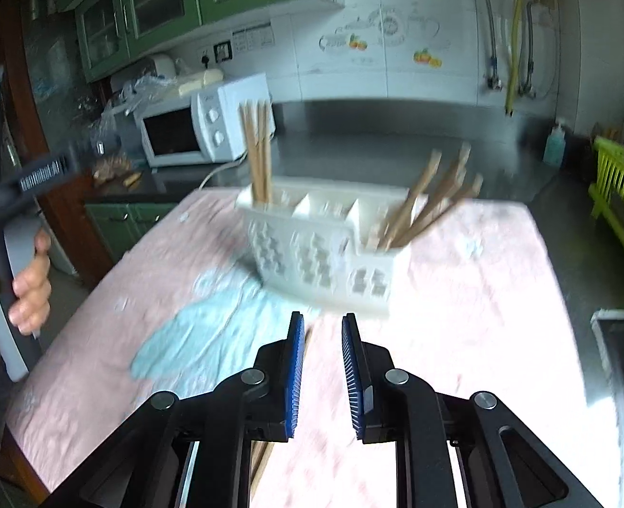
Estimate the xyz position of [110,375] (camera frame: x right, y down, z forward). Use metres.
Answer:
(-0.283, 0.170, 0.314)

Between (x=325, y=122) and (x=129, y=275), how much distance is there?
87.5cm

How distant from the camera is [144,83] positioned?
788mm

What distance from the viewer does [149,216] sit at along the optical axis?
90.2 centimetres

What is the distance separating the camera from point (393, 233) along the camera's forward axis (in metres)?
0.287

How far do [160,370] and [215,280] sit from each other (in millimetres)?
169

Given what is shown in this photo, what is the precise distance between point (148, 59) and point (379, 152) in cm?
101.6

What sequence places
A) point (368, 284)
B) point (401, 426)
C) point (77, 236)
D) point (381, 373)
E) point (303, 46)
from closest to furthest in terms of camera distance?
point (401, 426) < point (381, 373) < point (368, 284) < point (303, 46) < point (77, 236)

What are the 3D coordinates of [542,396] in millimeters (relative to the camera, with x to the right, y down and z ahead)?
(250, 158, 218)

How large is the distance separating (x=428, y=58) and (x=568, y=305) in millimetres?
884

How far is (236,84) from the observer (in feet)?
2.580

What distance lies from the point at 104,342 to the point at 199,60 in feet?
3.856

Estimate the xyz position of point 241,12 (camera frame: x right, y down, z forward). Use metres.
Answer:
(-0.200, -0.667, 0.593)

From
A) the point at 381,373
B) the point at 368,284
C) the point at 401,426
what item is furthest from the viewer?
the point at 368,284

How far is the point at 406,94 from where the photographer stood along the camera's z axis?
89.7 centimetres

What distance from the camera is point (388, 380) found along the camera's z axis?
2.98 inches

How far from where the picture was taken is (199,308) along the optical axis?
40.0 centimetres

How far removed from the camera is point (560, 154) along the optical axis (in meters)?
0.640

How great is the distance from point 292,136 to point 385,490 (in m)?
1.075

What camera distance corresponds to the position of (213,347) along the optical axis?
345 millimetres

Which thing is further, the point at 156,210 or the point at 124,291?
the point at 156,210

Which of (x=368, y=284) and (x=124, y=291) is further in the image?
(x=124, y=291)
